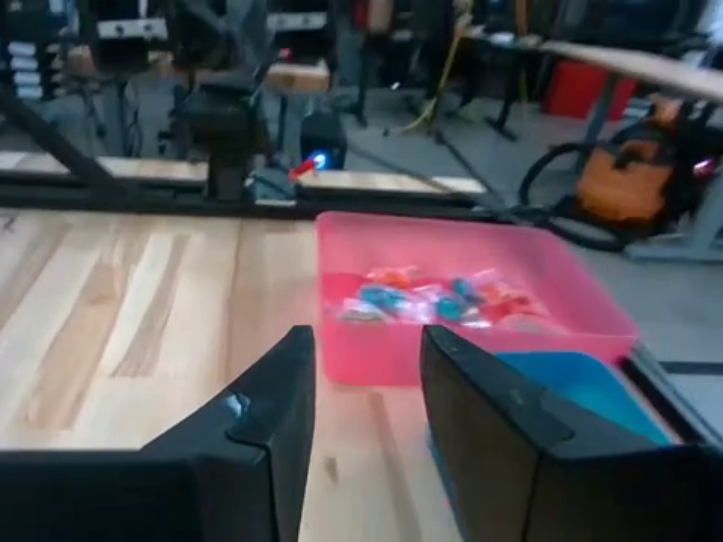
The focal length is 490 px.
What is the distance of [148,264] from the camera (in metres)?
0.498

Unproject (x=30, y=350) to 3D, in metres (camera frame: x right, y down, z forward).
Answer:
(-0.261, 0.062, 0.372)

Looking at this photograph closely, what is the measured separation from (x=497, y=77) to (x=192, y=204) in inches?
168.63

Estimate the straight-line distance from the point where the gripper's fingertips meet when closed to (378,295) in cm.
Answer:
37.0

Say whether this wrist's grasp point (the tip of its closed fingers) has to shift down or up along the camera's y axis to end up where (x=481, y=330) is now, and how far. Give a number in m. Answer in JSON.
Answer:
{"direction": "down", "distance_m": 0.026}

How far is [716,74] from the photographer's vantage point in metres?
2.884

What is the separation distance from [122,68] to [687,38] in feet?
14.779

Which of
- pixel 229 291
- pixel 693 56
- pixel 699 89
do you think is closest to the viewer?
pixel 229 291

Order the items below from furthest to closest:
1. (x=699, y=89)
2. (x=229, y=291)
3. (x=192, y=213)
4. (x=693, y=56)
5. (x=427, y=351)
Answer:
1. (x=693, y=56)
2. (x=699, y=89)
3. (x=192, y=213)
4. (x=229, y=291)
5. (x=427, y=351)

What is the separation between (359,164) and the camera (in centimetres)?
311.4

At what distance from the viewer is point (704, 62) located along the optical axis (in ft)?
11.262

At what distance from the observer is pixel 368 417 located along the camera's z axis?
14.40 inches

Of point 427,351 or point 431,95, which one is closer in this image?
point 427,351

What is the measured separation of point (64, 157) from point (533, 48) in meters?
4.132

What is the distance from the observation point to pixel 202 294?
0.468 metres

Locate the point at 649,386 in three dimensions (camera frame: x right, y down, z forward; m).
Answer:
(0.242, 0.097, 0.426)

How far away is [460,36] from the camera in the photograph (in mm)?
3936

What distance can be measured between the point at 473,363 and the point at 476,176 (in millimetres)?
3270

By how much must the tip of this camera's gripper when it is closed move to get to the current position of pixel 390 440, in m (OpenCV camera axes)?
(0.016, 0.102, 0.241)

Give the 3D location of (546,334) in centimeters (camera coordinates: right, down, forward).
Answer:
(13.8, 4.8, 37.7)

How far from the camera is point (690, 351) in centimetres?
199.2

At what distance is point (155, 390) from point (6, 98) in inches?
14.96

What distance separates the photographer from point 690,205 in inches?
111.89

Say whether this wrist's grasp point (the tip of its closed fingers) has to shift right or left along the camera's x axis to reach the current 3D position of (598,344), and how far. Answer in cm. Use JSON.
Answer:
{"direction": "right", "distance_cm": 17.6}

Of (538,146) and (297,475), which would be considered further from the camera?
(538,146)

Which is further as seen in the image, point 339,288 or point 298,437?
point 339,288

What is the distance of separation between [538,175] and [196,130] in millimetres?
3214
